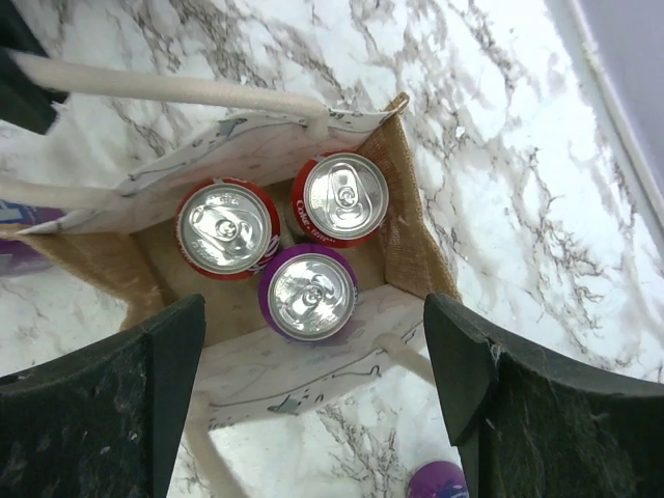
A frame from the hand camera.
Operator: Find the real distance, not the image one, between the purple can at (309, 295) and pixel (537, 427). Answer in millimetres.
Robot: 189 millimeters
Operator: Check whether the distance from the camera to pixel (157, 462) exceeds 49 millimeters.
Robot: yep
Operator: Estimate depth: pixel (407, 340). Answer in millimetres.
Robot: 240 millimeters
Operator: Between pixel (537, 427) and the purple can at (309, 295), which is further from where the shot was taken?
Robot: the purple can at (309, 295)
Operator: How far back from the lens is pixel (17, 280), in millimetres?
Robot: 326 millimeters
Operator: Give me the depth of pixel (259, 200). Answer in millimetres.
Robot: 247 millimeters
Operator: Quick one: pixel (361, 360) or pixel (112, 128), which is farther out from the camera?
Robot: pixel (112, 128)
